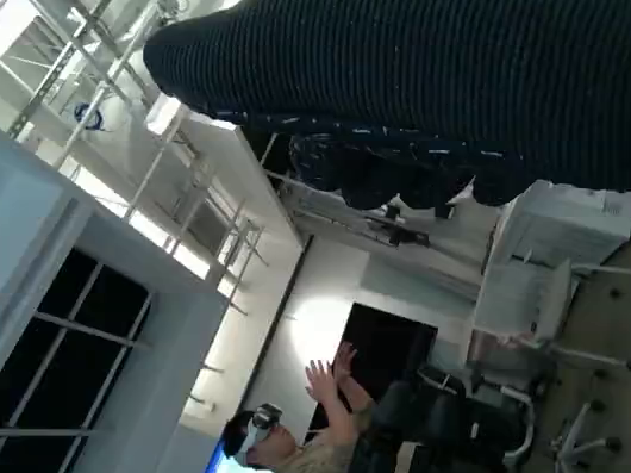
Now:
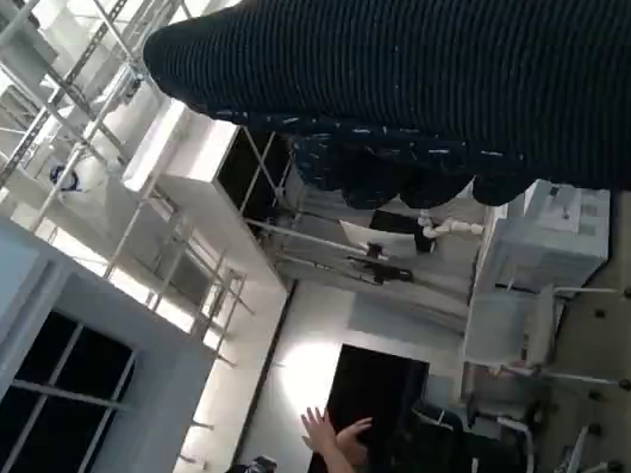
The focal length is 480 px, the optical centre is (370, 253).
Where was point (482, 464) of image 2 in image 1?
[482, 429]
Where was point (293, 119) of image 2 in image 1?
on the gripper
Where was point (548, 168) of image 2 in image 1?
on the gripper
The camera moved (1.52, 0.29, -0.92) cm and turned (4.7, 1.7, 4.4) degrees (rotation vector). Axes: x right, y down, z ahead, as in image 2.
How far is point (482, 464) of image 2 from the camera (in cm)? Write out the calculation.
In image 1: (482, 429)
Lens distortion: small
With the camera's turn undone = (482, 429) rotated by (-4.7, -1.7, -4.4) degrees = (486, 465)
Shift in x = 486 − 482 = 4 px, too small to triangulate
Depth by eye ≈ 261.1 cm
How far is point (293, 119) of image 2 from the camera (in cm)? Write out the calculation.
In image 1: it moves with the camera, so can't triangulate
Depth by eye ≈ 8.8 cm
